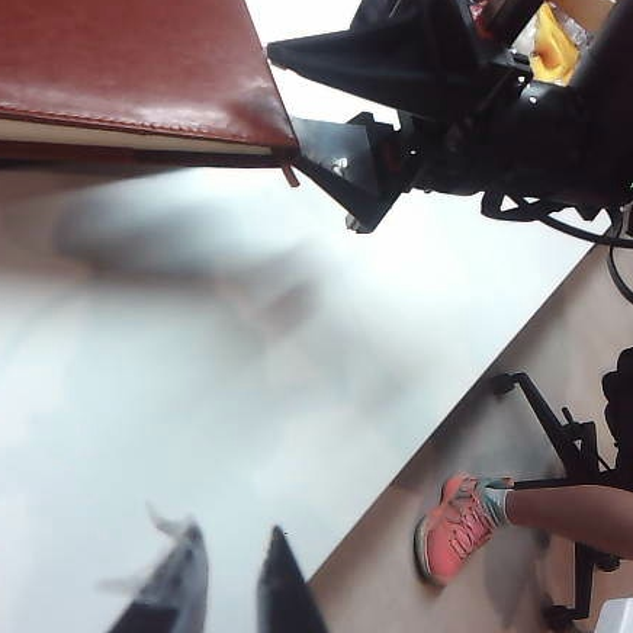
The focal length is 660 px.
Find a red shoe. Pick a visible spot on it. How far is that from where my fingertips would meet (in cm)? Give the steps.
Where the fingertips would meet: pixel (232, 550), depth ≈ 9.5 cm
Red shoe: pixel (456, 527), depth ≈ 143.8 cm
Forward = object depth - fingertip depth = 143.8 - 9.5 = 134.3 cm
Right of the fingertips ≈ 35.6 cm
Down from the fingertips ≈ 48.7 cm
Distance = √(forward² + right² + down²) = √(134.3² + 35.6² + 48.7²) = 147.2 cm
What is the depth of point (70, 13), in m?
0.265
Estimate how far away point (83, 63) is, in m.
0.256
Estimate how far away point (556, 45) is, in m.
0.812
